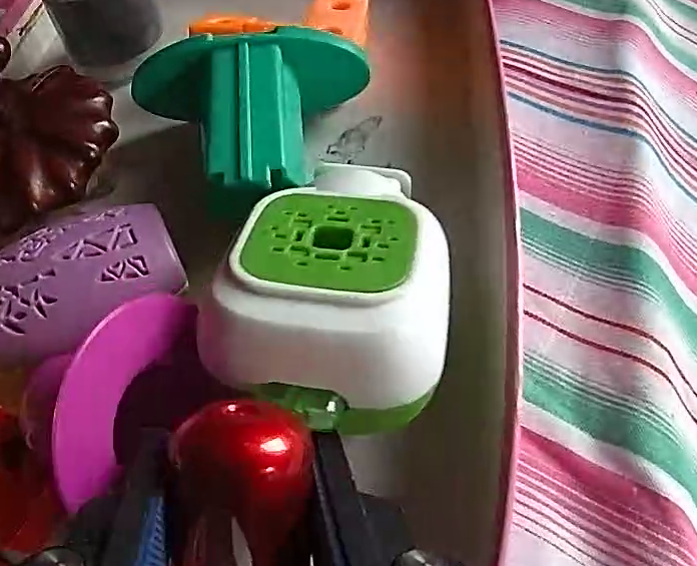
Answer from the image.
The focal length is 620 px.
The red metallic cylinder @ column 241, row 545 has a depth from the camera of 9 centimeters.
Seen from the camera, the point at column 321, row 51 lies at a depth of 18 centimeters.
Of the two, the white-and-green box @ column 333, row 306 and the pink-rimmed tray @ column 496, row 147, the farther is the pink-rimmed tray.
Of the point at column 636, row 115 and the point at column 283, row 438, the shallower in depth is the point at column 283, row 438.
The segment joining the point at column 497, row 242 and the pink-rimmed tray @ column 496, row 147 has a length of 3 centimeters.
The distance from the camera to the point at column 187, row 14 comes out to 24 centimeters.
